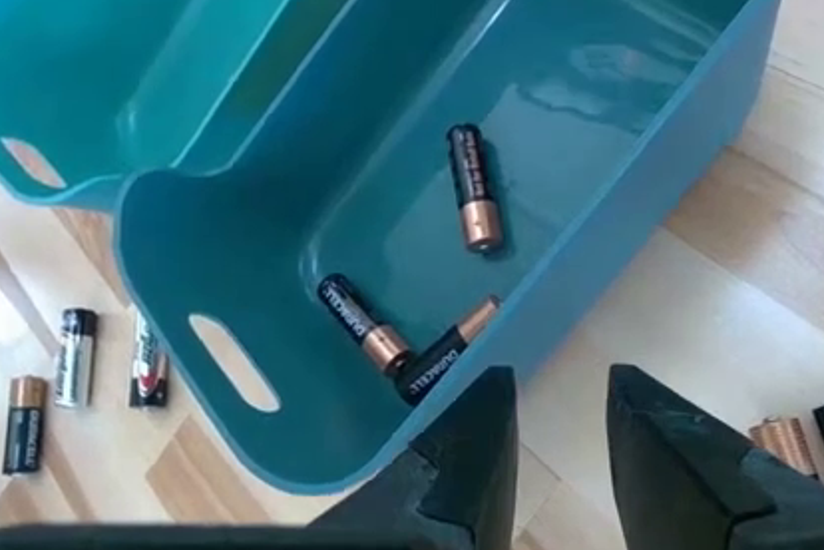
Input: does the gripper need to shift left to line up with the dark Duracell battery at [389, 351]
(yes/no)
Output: Yes.
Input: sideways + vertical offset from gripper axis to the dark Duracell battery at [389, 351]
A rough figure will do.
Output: The gripper should go 5 cm to the left and 5 cm down.
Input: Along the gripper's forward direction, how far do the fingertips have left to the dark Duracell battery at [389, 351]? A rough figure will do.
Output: The dark Duracell battery at [389, 351]: 12 cm.
